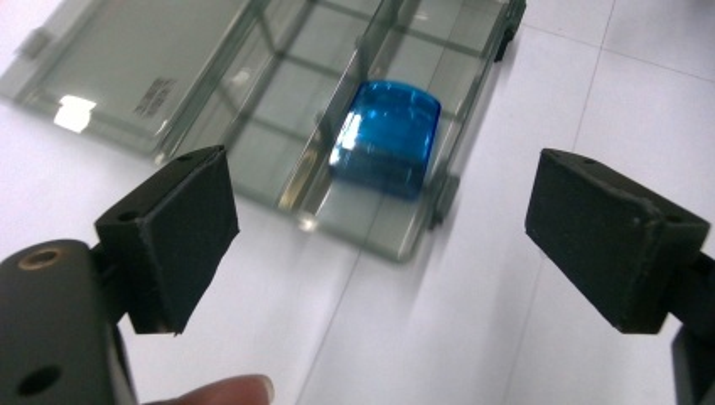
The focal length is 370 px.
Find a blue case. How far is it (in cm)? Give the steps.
Location: (380, 152)
Opposite edges: (371, 187), (403, 84)
Span in pixels = sqrt((403 - 371)^2 + (187 - 84)^2) = 108 px
Physical span: about 6.0 cm
Distance from the camera = focal length * physical span / span in pixels = 370 * 6.0 / 108 = 20.6 cm
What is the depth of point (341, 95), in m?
0.22
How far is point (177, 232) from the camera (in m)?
0.07
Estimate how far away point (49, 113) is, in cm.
22.9
